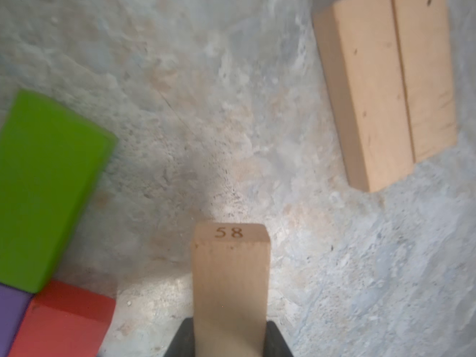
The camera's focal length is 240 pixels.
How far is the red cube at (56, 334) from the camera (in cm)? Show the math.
Physical size ≈ 3.0 cm
Edge pixels: (22, 320), (97, 351)
Size in the image = √((97 - 22)² + (351 - 320)²) = 81 px
Distance from the camera = focal length × physical size / size in the image = 240 × 3.0 / 81 = 8.9 cm
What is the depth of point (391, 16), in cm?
9.5
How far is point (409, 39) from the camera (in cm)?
9.8
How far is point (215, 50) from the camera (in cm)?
9.7
